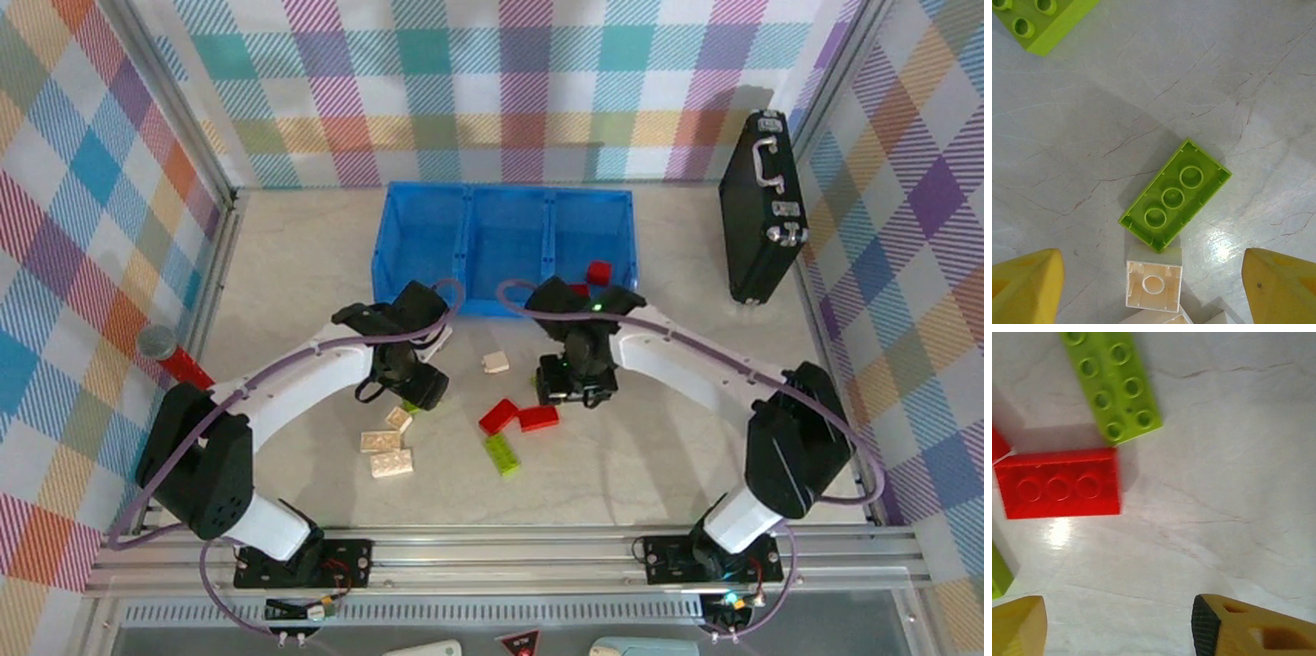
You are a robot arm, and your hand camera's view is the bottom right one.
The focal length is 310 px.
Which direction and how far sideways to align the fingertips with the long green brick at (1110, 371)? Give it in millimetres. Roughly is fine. left 4
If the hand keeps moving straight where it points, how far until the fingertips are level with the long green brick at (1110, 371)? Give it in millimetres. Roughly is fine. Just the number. 91
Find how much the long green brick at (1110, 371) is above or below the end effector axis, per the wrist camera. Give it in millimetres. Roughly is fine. up 60
